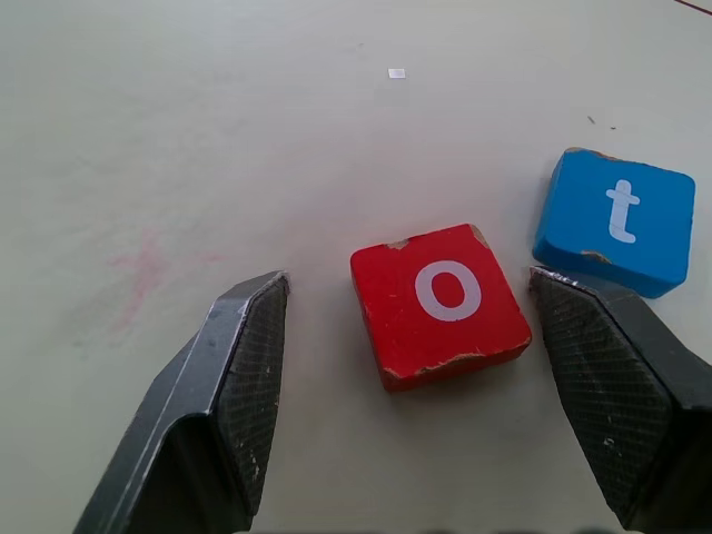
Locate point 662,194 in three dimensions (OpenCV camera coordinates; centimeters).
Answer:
(7.9, -1.9, 11.0)

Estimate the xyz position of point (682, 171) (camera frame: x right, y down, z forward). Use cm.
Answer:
(9.6, -2.8, 12.5)

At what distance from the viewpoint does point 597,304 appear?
7.5 centimetres

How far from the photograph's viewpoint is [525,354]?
0.329 feet

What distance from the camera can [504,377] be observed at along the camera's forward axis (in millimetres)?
98

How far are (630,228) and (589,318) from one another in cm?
4.3

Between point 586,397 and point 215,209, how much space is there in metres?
0.10

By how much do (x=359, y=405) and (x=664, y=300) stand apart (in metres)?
0.08

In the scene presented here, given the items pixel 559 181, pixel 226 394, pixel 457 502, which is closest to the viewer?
pixel 226 394

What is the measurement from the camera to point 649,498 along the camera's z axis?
62mm

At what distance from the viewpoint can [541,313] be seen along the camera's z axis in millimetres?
102

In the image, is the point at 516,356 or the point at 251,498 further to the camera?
the point at 516,356

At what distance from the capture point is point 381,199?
0.399 ft

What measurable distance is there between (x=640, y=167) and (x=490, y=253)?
0.05m

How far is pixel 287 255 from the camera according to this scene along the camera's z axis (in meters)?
0.11

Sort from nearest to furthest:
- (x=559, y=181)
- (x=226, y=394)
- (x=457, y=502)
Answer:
1. (x=226, y=394)
2. (x=457, y=502)
3. (x=559, y=181)

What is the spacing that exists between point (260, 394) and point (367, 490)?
1.18 inches

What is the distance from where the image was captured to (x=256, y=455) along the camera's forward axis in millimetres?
71

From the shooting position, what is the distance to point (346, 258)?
4.45 inches

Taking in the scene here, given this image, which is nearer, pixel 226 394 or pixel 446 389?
pixel 226 394

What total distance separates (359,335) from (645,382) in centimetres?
5.8

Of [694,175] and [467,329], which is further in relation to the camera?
[694,175]

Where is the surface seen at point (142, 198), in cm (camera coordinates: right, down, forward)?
(-5.8, -1.9, 12.3)
